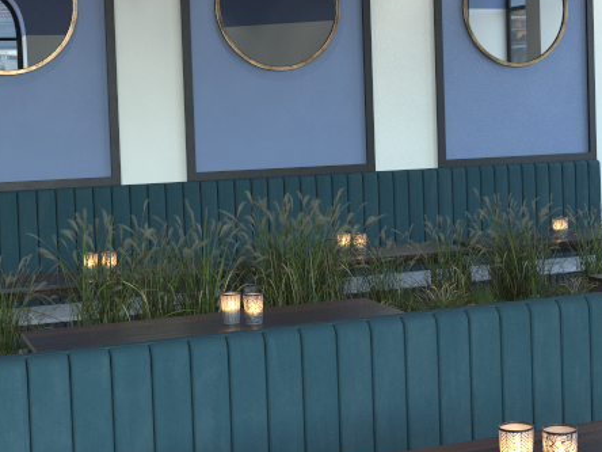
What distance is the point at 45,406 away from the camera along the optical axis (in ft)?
10.9

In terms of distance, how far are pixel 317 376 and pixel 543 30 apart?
18.3 ft

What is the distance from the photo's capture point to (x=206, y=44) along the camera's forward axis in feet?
25.4

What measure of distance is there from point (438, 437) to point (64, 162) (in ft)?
14.3

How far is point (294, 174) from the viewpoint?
7.98 metres

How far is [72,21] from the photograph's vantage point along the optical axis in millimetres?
7420

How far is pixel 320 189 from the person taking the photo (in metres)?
7.99

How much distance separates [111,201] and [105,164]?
0.77 ft

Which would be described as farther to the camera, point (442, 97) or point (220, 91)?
point (442, 97)

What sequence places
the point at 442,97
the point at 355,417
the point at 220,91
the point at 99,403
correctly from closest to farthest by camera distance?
the point at 99,403 < the point at 355,417 < the point at 220,91 < the point at 442,97

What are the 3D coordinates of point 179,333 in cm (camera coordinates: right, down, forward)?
(-46, 40, 465)

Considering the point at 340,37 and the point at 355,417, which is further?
the point at 340,37

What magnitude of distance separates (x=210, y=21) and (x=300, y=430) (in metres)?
4.62

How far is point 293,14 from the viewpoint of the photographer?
25.9ft

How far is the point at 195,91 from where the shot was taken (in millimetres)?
7736

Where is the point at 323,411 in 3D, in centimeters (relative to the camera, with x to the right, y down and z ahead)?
(7, 54, 358)

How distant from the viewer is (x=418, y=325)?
367cm

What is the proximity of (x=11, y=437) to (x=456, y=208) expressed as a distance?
541 cm

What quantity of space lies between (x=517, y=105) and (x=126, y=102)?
110 inches

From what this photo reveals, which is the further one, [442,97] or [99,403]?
[442,97]

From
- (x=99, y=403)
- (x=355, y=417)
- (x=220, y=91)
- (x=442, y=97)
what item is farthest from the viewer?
(x=442, y=97)

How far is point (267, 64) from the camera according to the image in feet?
25.8

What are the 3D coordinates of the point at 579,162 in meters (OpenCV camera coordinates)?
(2.04, -0.46, 8.65)
